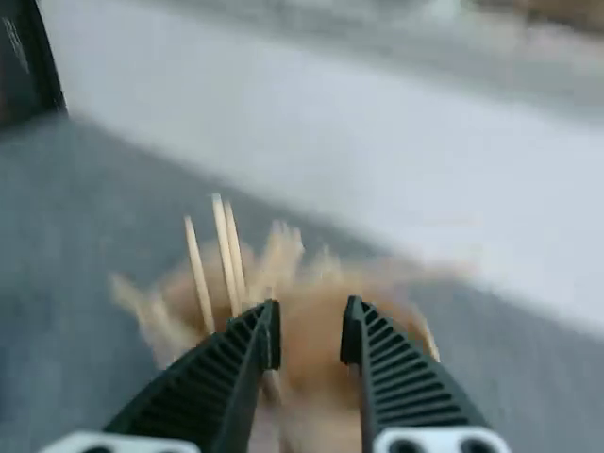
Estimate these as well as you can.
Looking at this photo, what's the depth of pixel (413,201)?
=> 48.3 cm
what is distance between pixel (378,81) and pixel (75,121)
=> 48.4 cm
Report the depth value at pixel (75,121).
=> 65.0 cm
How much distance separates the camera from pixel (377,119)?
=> 44.6 cm
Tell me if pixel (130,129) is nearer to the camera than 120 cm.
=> yes
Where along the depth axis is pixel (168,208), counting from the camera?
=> 51.9 cm
